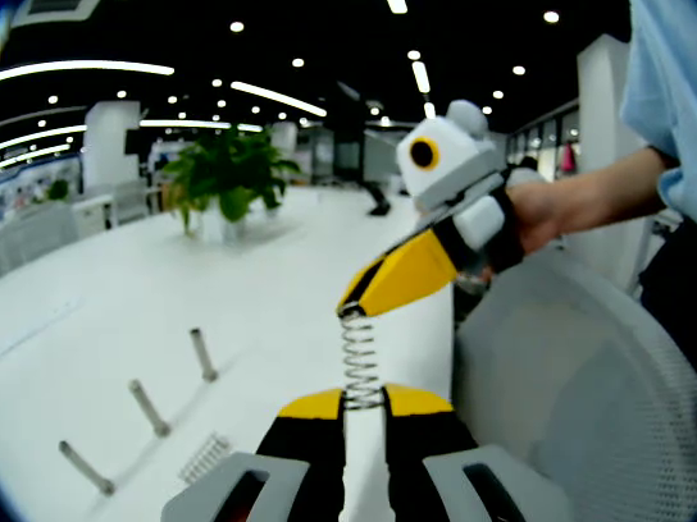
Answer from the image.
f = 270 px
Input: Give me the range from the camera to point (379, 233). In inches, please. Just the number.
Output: 30.5
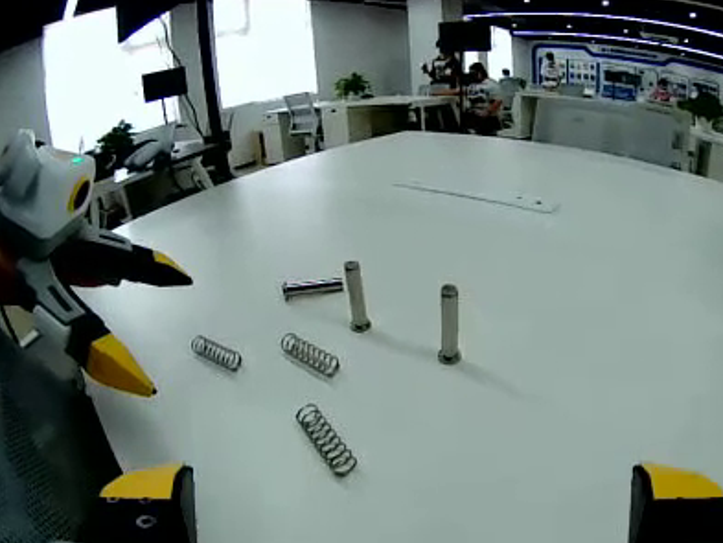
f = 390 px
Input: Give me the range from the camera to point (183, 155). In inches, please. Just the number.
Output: 38.3
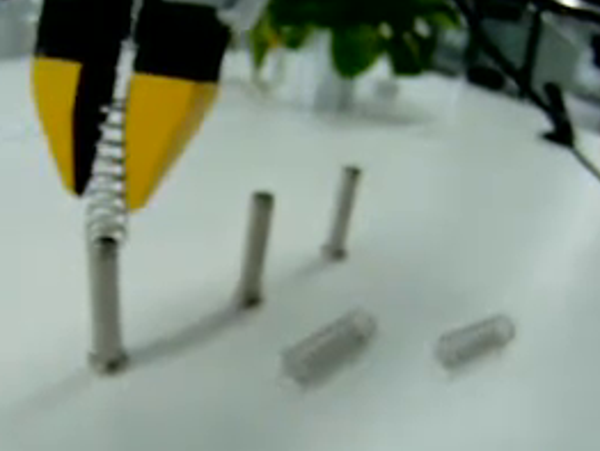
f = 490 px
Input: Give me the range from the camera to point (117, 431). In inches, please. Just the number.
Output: 6.1
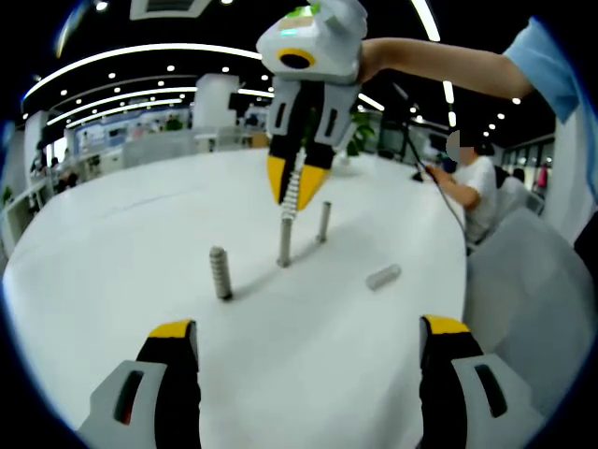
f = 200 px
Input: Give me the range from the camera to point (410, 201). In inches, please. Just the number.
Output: 21.4
